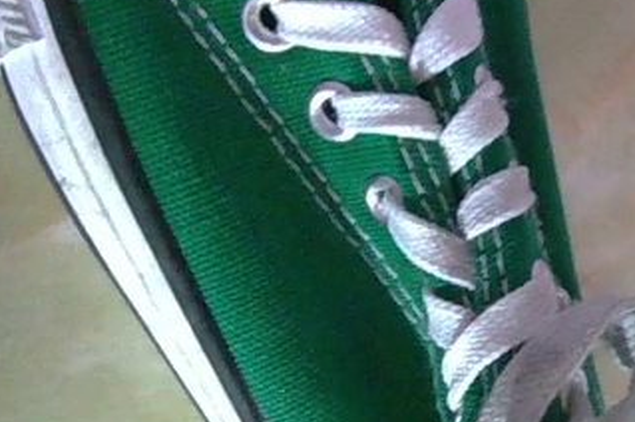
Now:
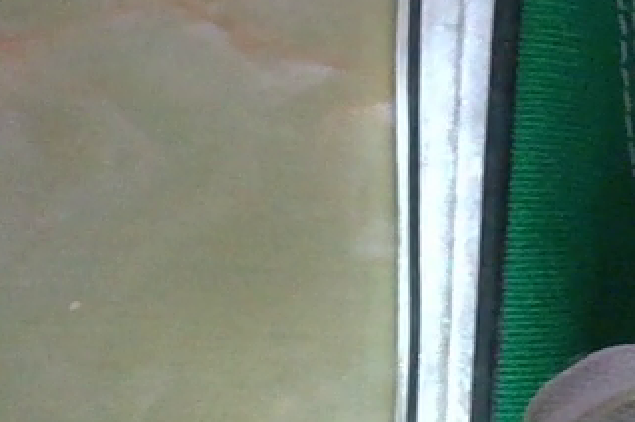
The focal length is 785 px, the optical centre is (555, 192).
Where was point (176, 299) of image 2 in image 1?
out of view
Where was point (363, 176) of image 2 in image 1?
[53, 299]
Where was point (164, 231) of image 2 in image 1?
out of view
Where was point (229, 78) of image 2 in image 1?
out of view
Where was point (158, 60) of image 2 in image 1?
out of view
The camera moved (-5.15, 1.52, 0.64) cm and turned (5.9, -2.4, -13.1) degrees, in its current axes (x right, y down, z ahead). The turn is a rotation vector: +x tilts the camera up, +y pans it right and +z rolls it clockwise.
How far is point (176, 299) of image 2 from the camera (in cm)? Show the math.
In image 1: out of view, so can't triangulate
Depth ≈ 11.0 cm
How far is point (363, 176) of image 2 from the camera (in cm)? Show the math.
In image 1: (53, 299)
Lens distortion: small
Corrected for the turn = (53, 299) rotated by (-5.9, 2.4, 13.1) degrees = (72, 266)
Shift in x = 72 - 363 = -291 px
Pixels from centre = 72 - 555 = -483 px
Depth = (focal length * move right - pixels from centre * move ahead) / shift = (785 * (-5.15) - (-483) * 0.64) / (-291) = (-4042.75 - (-309.12)) / (-291) = -3733.63 / (-291) = 12.8 cm
